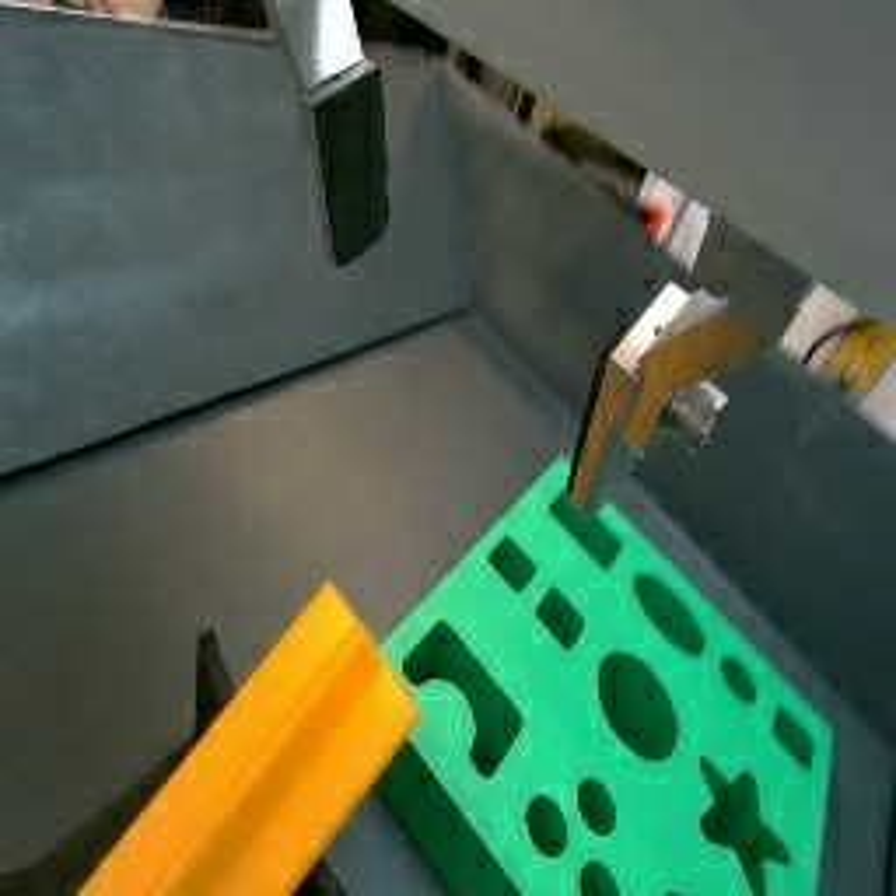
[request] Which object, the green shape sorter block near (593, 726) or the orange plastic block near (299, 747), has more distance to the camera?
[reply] The green shape sorter block
